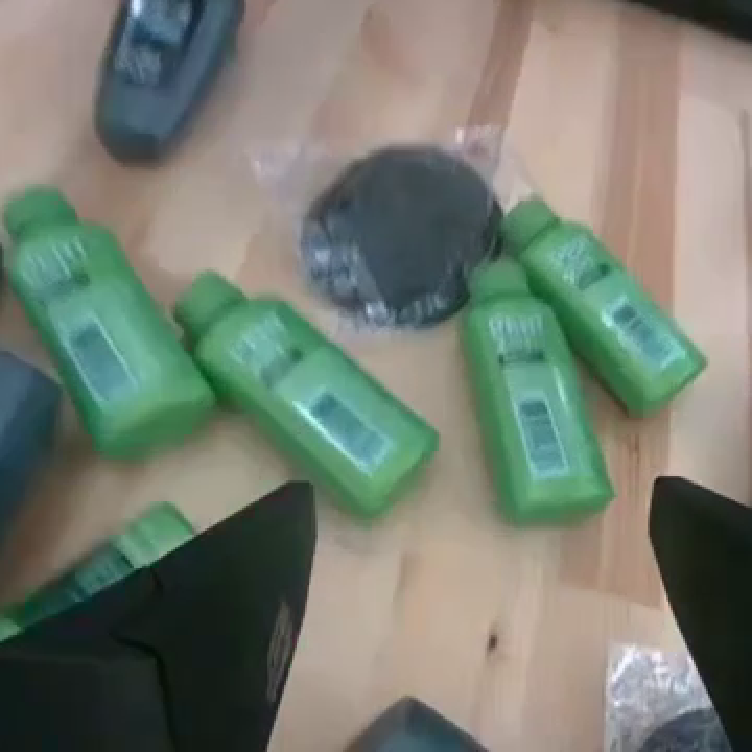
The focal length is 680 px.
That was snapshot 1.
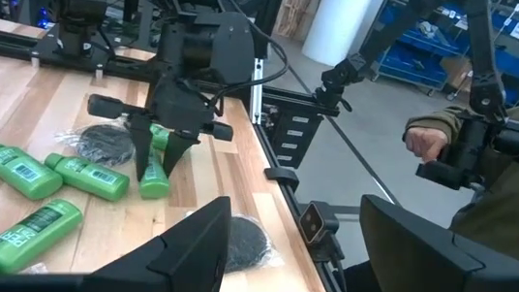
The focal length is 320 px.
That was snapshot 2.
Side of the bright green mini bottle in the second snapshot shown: left.
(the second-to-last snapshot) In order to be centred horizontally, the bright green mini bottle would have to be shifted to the left.
